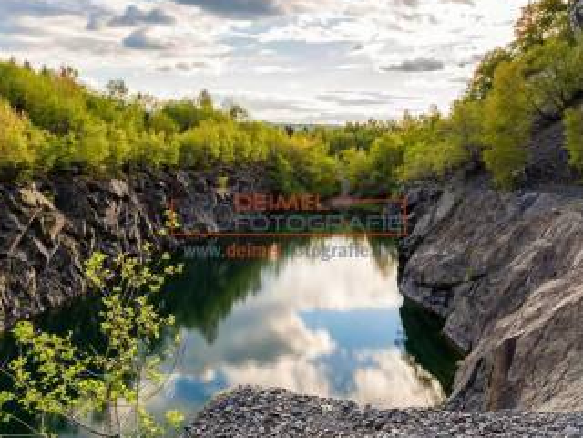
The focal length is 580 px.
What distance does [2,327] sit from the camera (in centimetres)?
4586

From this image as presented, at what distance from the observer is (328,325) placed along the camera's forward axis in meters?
49.7

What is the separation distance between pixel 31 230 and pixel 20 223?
1.75m

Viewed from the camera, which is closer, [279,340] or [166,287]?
[279,340]

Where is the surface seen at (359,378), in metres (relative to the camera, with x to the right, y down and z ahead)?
(4.30, 10.09, 36.43)

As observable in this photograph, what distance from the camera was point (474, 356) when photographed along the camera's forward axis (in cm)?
2446

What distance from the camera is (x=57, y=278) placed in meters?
54.8

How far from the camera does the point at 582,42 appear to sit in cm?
4977

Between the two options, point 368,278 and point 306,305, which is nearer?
point 306,305

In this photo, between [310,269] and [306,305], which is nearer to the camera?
[306,305]

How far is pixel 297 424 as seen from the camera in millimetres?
15966

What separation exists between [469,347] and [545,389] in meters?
19.6

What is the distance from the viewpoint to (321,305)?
57644 mm

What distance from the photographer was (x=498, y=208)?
149ft

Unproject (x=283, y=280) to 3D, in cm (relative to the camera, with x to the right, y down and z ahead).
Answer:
(-105, 760, 7144)

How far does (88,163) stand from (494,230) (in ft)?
152

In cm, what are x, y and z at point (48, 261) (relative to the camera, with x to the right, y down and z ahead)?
(-2288, 404, 5384)

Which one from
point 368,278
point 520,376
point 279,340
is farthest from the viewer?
point 368,278

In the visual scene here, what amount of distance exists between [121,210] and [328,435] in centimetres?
6213

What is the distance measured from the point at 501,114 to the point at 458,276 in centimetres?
1461

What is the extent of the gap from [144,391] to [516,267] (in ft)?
69.3

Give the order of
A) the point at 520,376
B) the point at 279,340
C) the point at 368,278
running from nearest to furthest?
the point at 520,376 < the point at 279,340 < the point at 368,278

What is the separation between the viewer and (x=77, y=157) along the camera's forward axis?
64.6 m
